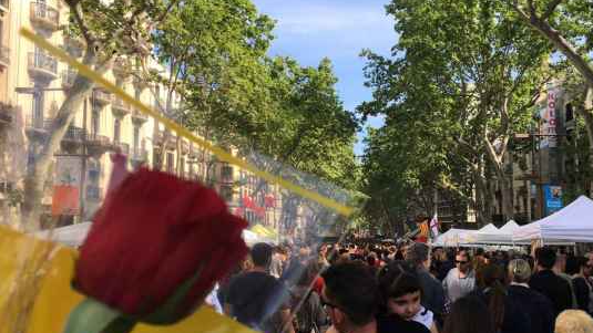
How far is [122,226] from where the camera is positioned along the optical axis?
76 cm

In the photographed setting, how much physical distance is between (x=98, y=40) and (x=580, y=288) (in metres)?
11.0

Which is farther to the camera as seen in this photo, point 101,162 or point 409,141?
point 409,141

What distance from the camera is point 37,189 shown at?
98cm

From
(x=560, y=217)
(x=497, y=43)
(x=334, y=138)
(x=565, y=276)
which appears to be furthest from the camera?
(x=334, y=138)

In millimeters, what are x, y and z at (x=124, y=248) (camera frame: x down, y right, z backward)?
(85, -178, -750)

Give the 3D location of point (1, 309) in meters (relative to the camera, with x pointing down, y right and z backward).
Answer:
(0.19, -0.38, -0.94)

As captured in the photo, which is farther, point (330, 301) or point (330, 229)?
point (330, 301)

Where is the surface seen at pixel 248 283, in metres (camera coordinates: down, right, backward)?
(0.19, -0.08, -1.16)

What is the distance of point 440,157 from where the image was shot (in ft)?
118

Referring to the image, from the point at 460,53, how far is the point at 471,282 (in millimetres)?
17982

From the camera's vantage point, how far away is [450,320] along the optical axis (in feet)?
11.7

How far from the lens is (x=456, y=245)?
26.6 m

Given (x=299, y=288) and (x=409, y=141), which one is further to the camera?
(x=409, y=141)

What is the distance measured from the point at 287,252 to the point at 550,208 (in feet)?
77.0

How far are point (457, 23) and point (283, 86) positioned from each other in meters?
15.9

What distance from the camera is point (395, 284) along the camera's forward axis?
4.09 m

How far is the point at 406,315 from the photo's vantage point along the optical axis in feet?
13.0

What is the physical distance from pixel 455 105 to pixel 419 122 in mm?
1644

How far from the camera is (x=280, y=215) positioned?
1.08 metres

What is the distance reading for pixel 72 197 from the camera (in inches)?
39.0

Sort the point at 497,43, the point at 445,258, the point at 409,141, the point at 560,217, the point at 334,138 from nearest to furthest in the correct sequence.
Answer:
the point at 560,217 < the point at 445,258 < the point at 497,43 < the point at 409,141 < the point at 334,138

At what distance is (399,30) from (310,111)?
13754 millimetres
